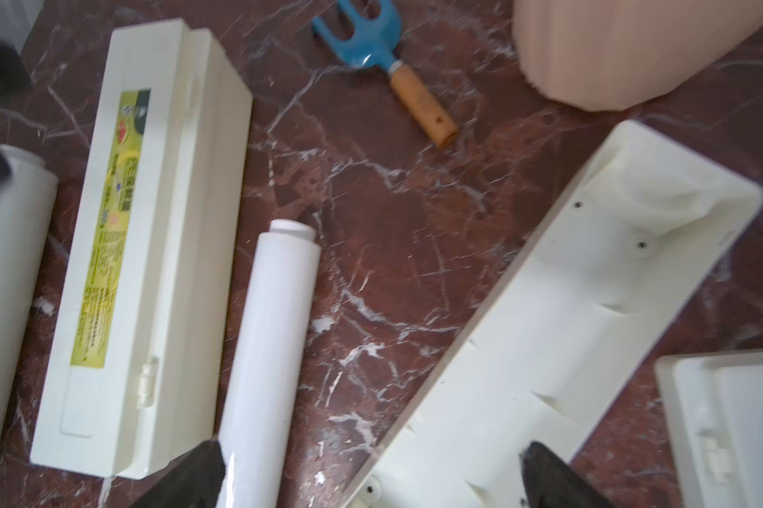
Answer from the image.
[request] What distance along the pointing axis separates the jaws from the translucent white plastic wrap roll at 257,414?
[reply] It's 0.112 meters.
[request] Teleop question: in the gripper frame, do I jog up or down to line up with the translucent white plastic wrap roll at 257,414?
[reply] To aim directly at the translucent white plastic wrap roll at 257,414, the end effector must shift, in its own frame, down.
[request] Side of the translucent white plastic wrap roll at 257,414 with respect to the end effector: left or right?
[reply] Left for the translucent white plastic wrap roll at 257,414.
